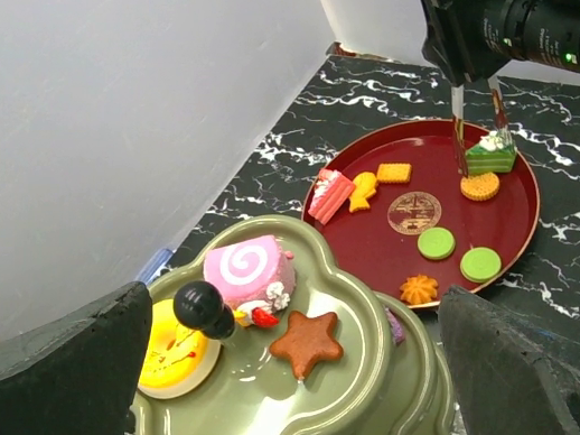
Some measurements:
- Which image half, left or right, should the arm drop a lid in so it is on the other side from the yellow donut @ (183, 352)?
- Right.
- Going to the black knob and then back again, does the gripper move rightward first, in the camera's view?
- No.
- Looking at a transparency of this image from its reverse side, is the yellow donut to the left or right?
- Right.
